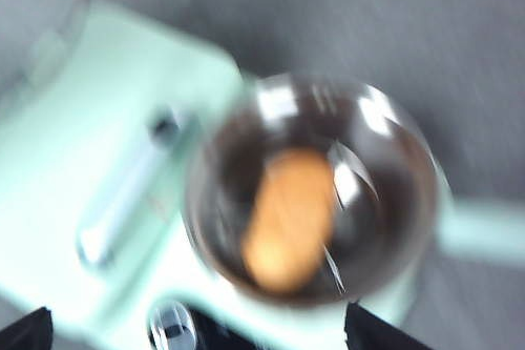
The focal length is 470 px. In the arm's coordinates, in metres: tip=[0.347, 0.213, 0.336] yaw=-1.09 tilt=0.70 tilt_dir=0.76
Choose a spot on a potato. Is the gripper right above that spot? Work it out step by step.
Potato: pixel (290, 217)
Going straight down, the gripper lands at: (270, 342)
Offset right in the picture ~ 0.021 m
Offset up in the picture ~ 0.073 m
Picture right, in the arm's axes = (cos(yaw), sin(yaw)) = (cos(-1.09), sin(-1.09)) = (0.462, -0.887)
Picture up, in the arm's axes = (-sin(yaw), cos(yaw)) = (0.887, 0.462)
Move = offset right * picture right + offset up * picture up = 0.021 * (0.462, -0.887) + 0.073 * (0.887, 0.462) = (0.074, 0.015) m
Target = tip + move = (0.347, 0.213) + (0.074, 0.015) = (0.421, 0.228) m
Distance to move = sqrt(0.074**2 + 0.015**2) = 0.076 m
Lined up (within 0.02 m)? 0.076 >= 0.02, so no
